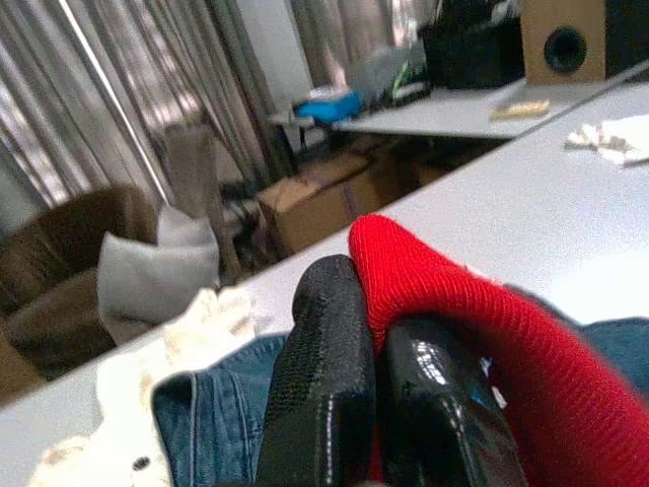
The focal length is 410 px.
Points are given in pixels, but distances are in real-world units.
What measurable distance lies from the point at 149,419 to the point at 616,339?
0.33 m

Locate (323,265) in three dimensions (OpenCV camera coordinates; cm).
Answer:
(-0.1, 0.4, 8.4)

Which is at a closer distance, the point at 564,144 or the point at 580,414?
the point at 580,414

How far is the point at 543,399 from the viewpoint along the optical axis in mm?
66

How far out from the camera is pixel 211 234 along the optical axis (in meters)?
1.18

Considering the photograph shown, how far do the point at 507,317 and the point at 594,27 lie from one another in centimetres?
113.6

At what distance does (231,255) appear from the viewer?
1.26 meters

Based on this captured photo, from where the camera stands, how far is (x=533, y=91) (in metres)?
1.06

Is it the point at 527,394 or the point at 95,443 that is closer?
the point at 527,394

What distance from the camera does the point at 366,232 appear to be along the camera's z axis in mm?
87

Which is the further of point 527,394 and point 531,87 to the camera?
point 531,87

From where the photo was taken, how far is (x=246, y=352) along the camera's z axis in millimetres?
340

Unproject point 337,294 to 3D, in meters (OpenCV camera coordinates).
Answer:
(0.002, 0.009, 0.071)

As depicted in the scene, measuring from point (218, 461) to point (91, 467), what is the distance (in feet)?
0.38

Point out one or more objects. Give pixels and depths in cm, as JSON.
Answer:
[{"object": "wooden speaker", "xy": [563, 42], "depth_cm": 98.9}, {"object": "grey cushion", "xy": [153, 268], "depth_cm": 106.0}]

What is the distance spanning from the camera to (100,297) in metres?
1.09

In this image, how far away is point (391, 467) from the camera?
0.06m

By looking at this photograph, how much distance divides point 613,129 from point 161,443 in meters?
0.77
